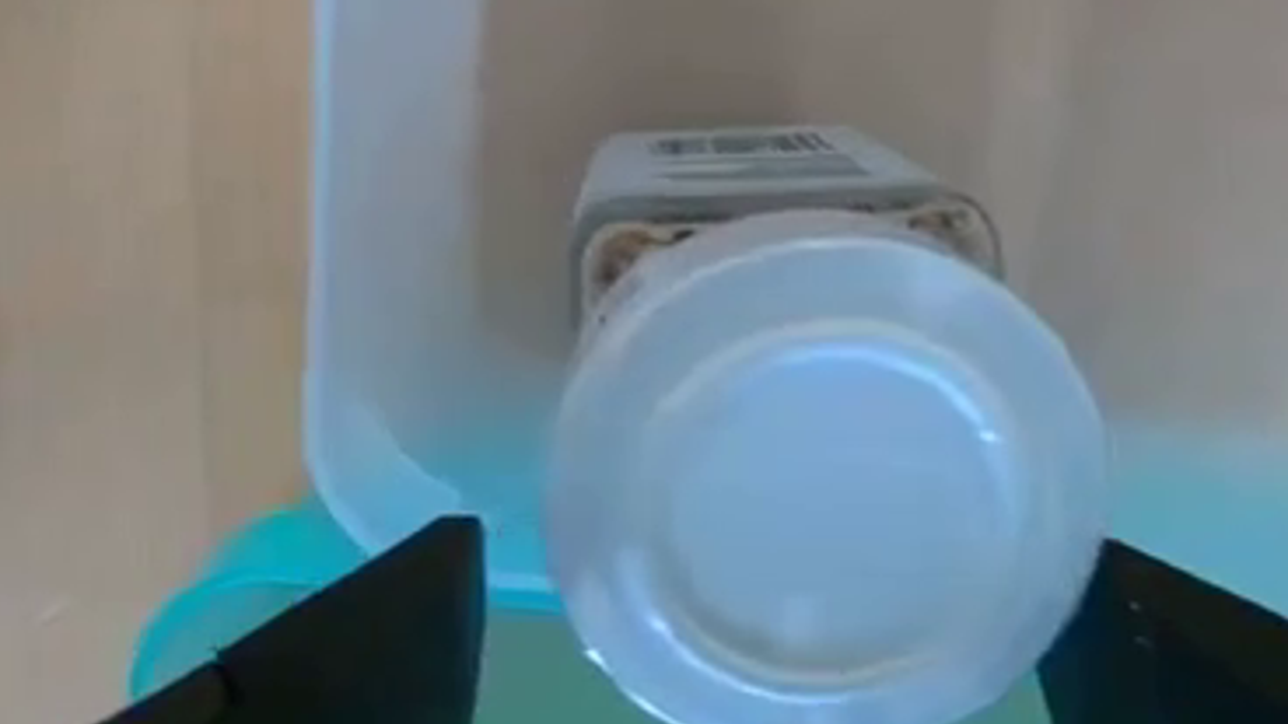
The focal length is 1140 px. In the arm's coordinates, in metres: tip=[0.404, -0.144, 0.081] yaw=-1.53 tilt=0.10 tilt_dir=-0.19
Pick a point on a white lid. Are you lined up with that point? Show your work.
White lid: pixel (824, 466)
Spot straight below the gripper: (770, 571)
Gap right in the picture ≈ 0.002 m
Gap up in the picture ≈ 0.017 m
Picture right, in the arm's axes = (cos(yaw), sin(yaw)) = (cos(-1.53), sin(-1.53)) = (0.041, -0.999)
Picture up, in the arm's axes = (-sin(yaw), cos(yaw)) = (0.999, 0.041)
Move = gap right × picture right + gap up × picture up = 0.002 × (0.041, -0.999) + 0.017 × (0.999, 0.041) = (0.017, -0.001) m
New position = tip + move = (0.404, -0.144) + (0.017, -0.001) = (0.421, -0.145) m
Length of the move = √(0.017² + (-0.001)²) = 0.017 m
Lined up (within 0.02 m)? 0.017 < 0.02, so yes
